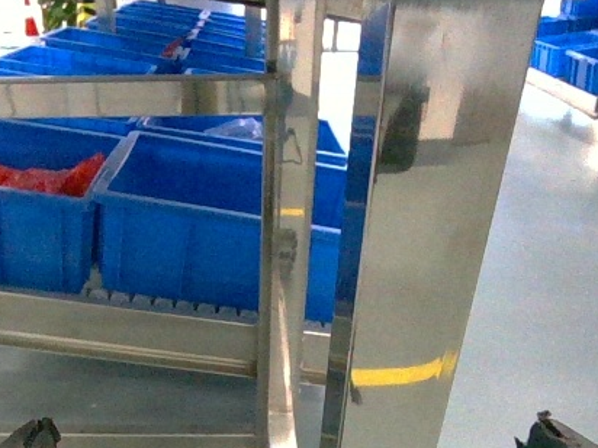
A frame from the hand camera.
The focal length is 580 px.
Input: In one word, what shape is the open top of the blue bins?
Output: Rectangular
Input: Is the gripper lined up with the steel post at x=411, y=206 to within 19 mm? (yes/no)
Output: No
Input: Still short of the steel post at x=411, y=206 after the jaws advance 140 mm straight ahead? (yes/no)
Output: No
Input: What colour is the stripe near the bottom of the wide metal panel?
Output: Yellow
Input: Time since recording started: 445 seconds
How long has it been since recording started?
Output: 445 seconds
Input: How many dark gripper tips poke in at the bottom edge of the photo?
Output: Two
